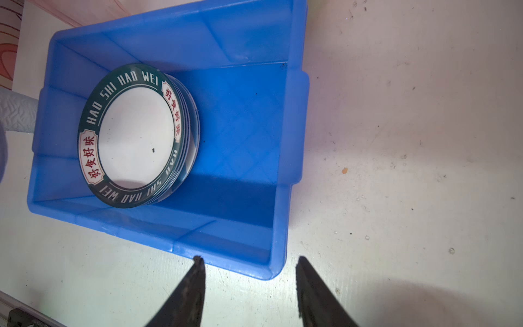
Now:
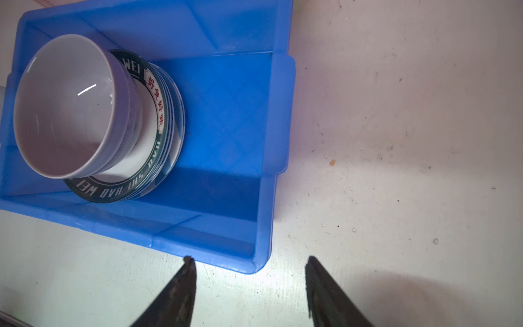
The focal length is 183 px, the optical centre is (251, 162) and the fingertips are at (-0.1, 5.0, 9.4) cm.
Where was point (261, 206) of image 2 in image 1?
[277, 215]
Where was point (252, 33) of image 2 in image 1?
[265, 45]
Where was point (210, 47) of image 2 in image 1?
[225, 59]
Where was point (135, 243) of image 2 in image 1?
[157, 247]
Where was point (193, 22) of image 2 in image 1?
[209, 37]
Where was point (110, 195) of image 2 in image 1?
[130, 201]
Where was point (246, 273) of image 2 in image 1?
[262, 279]
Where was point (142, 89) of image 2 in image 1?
[160, 100]
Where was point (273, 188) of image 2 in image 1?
[288, 198]
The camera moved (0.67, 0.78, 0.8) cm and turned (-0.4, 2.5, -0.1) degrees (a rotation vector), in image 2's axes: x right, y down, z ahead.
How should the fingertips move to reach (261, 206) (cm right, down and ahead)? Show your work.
Same point in image 1: (277, 215)
Lens distortion: small
Without the rotation = (277, 215) rotated by (0.4, -2.5, 0.1) degrees = (269, 213)
Disparity in x = 269 - 261 = 8 px, too small to triangulate
Depth ≈ 14.7 cm
Right of the camera ≈ 0.8 cm
Down from the camera ≈ 3.3 cm
From the fingertips = (right, down, depth) - fingertips = (0.8, 3.3, 14.7) - (-0.1, 5.0, 9.4) = (0.9, -1.7, 5.3) cm
If I closed now, would that point be between the fingertips? no
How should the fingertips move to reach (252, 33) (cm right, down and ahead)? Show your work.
Same point in image 1: (265, 45)
Lens distortion: small, but non-square pixels can throw off triangulation
Depth ≈ 22.0 cm
Right of the camera ≈ 0.1 cm
Down from the camera ≈ -14.5 cm
From the fingertips = (right, down, depth) - fingertips = (0.1, -14.5, 22.0) - (-0.1, 5.0, 9.4) = (0.2, -19.5, 12.6) cm
If I closed now, would that point be between the fingertips? no
